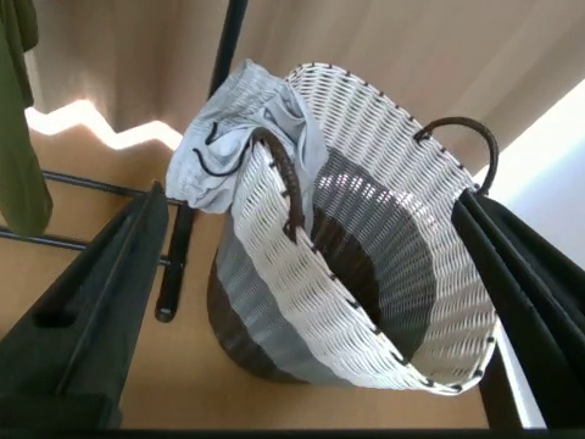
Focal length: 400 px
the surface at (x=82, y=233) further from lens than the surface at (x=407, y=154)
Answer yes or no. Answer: yes
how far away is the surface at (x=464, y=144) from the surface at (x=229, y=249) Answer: About 0.726 metres.
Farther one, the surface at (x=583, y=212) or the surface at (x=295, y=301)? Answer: It would be the surface at (x=583, y=212).
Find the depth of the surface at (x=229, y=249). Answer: It's about 0.620 metres away.
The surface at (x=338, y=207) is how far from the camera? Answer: The camera is 0.849 metres from the surface at (x=338, y=207).
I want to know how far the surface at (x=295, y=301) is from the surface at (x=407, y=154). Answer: The distance is about 0.340 metres.
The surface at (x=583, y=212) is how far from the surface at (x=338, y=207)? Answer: Around 0.515 metres, point to point.
